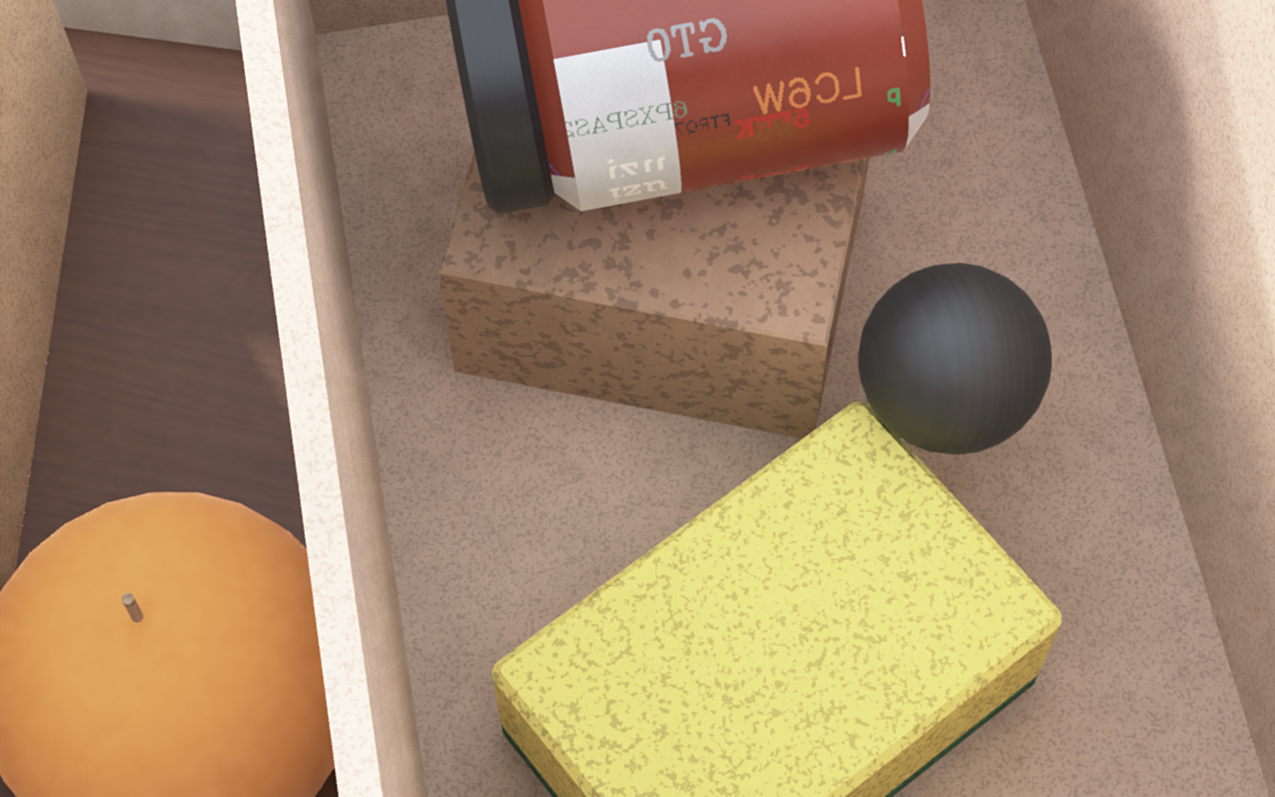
What does the ball measure across? In m, please. Reply in plain English.
To fit around the ball, the fingers should spread 0.042 m.
From the sponge at pixel (785, 639), how far is the ball at pixel (954, 359)? In m, please. Reply in plain English.
A string stretched from the sponge at pixel (785, 639) to the ball at pixel (954, 359) would measure 0.070 m.
Say the depth of the sponge at pixel (785, 639). In m, please. Reply in plain English.
The depth of the sponge at pixel (785, 639) is 0.510 m.
